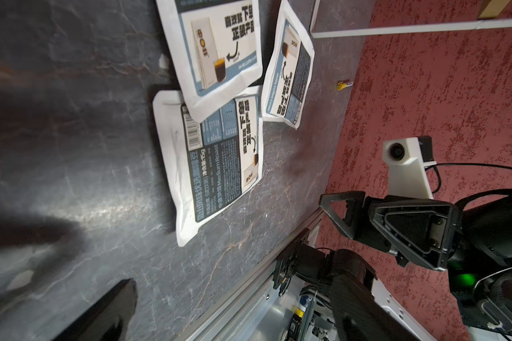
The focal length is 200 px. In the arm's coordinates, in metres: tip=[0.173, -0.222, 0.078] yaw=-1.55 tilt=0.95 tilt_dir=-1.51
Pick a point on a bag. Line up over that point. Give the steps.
Bag: pixel (210, 22)
Going straight down, the gripper lands at: (146, 228)
Error right in the image ≈ 0.054 m
Error up in the image ≈ 0.109 m
Image right, in the arm's axes = (cos(yaw), sin(yaw)) = (cos(-1.55), sin(-1.55)) = (0.021, -1.000)
Image up, in the arm's axes = (-sin(yaw), cos(yaw)) = (1.000, 0.021)
Move = error right × image right + error up × image up = 0.054 × (0.021, -1.000) + 0.109 × (1.000, 0.021) = (0.110, -0.052) m
New position = tip + move = (0.173, -0.222) + (0.110, -0.052) = (0.283, -0.274) m
Length of the move = √(0.110² + (-0.052)²) = 0.122 m
Lined up before moving (within 0.02 m)? 0.122 ≥ 0.02, so no
